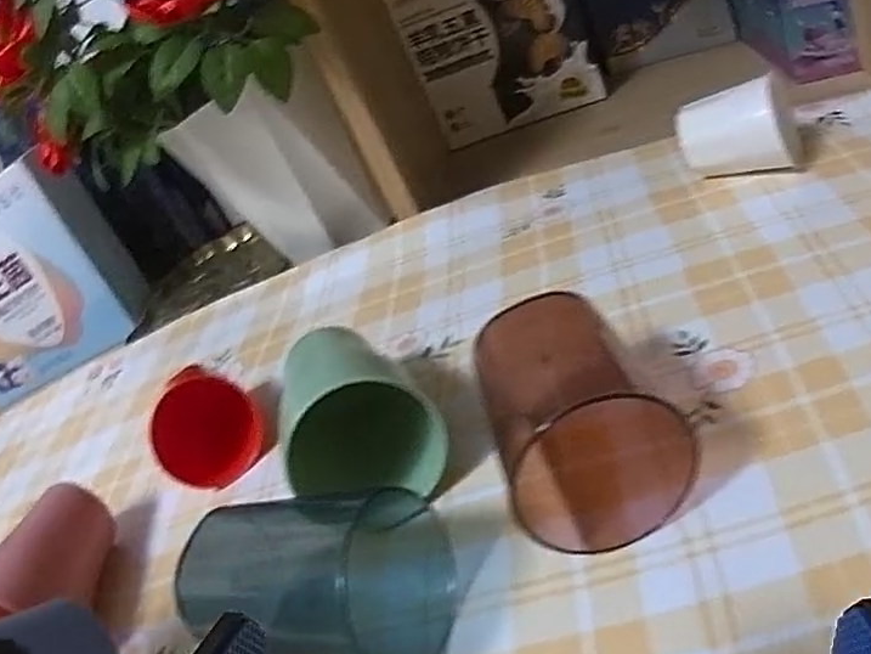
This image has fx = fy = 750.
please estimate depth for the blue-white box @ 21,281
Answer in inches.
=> Roughly 26.0 inches.
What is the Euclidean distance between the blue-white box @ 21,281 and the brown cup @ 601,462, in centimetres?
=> ~72.9 centimetres
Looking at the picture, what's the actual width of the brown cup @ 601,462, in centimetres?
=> roughly 5.8 centimetres
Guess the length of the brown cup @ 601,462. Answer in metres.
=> Probably 0.106 metres.
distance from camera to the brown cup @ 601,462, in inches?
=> The brown cup @ 601,462 sits about 10.2 inches away.
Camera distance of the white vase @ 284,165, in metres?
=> 0.545 metres from the camera.
